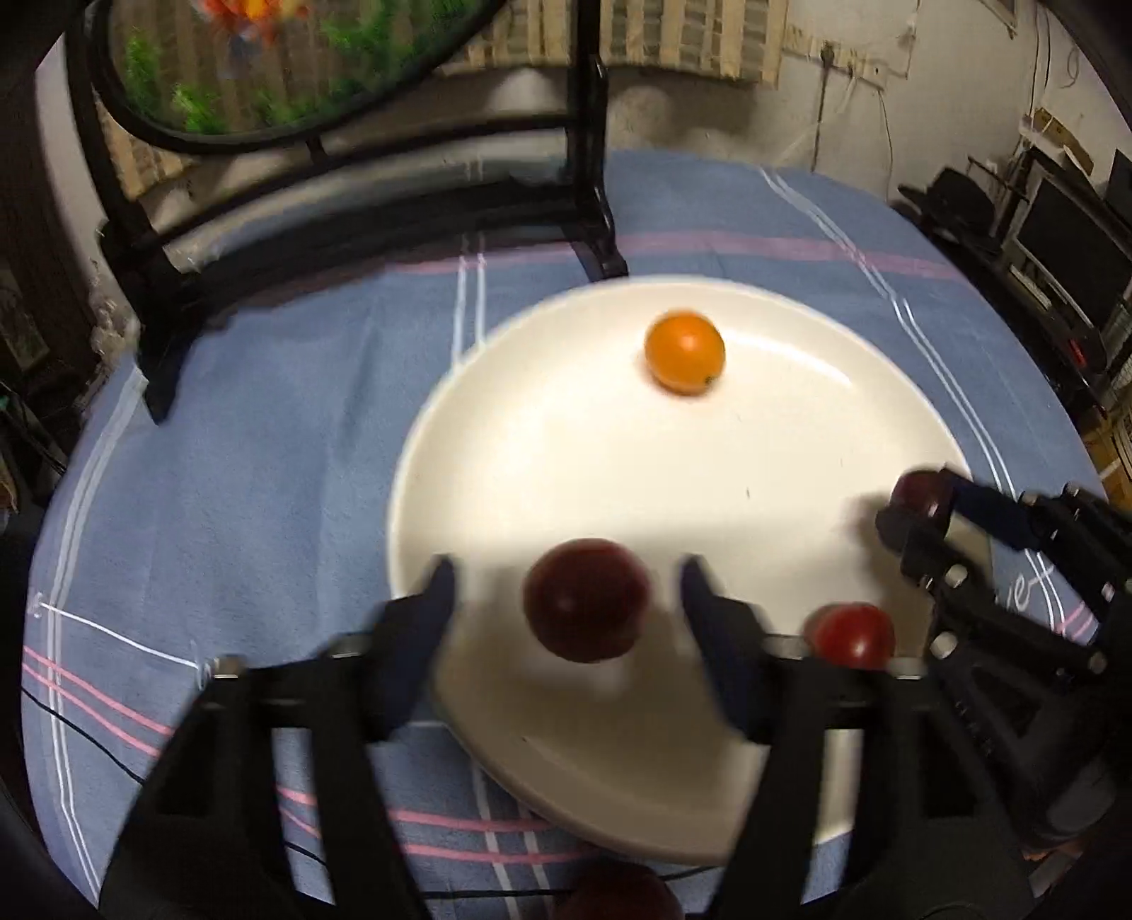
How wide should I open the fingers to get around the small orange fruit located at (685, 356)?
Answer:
~3.7 cm
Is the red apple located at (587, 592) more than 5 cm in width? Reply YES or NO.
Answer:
NO
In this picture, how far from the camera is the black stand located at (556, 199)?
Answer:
~25.5 cm
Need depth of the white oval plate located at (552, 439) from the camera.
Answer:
~18.6 cm
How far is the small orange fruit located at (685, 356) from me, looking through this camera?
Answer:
~18.3 cm
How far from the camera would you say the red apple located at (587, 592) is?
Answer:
~11.5 cm
